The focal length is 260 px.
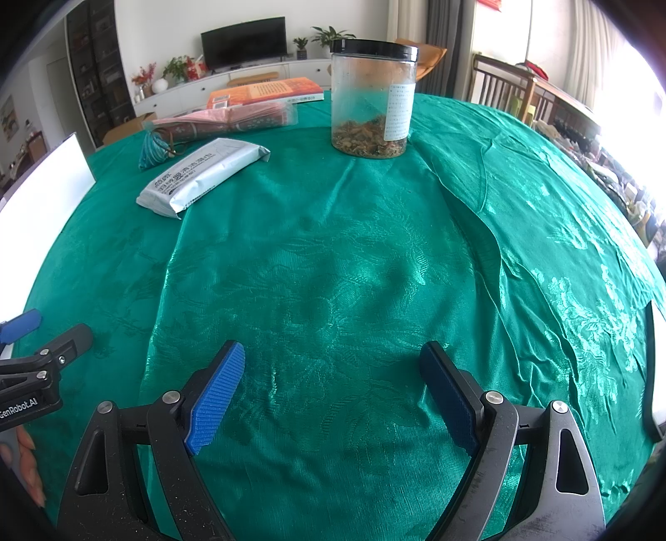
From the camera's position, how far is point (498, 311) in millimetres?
123

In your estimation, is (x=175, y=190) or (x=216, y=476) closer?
(x=216, y=476)

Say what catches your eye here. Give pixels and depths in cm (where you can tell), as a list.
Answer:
- black lid (374, 50)
- orange book (267, 92): 35.7 cm

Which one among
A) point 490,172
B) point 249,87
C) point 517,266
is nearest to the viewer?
point 517,266

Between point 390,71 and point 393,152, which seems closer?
point 390,71

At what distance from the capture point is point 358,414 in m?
0.098

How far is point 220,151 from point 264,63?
275.4 cm

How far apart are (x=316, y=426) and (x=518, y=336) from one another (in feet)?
0.386

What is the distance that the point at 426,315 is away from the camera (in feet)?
0.415

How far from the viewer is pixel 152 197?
7.22 inches

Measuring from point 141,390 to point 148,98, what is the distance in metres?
3.223

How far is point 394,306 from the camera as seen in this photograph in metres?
0.130

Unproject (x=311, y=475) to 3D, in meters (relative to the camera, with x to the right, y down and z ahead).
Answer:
(-0.008, 0.082, 0.082)

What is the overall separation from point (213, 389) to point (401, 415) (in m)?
0.077

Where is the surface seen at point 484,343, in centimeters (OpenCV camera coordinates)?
(8.1, 3.5, 11.4)

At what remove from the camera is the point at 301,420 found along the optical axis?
97mm

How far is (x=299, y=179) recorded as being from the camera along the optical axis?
20.5 centimetres

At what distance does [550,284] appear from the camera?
13.6cm
